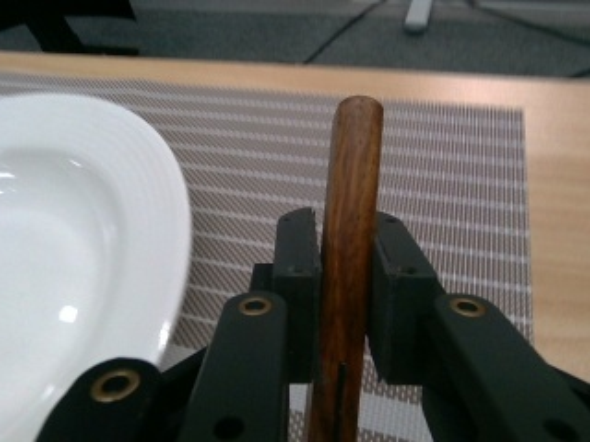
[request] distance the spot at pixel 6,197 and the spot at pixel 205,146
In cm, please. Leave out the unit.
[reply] 10.1
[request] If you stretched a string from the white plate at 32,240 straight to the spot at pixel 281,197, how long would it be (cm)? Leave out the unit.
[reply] 11.7
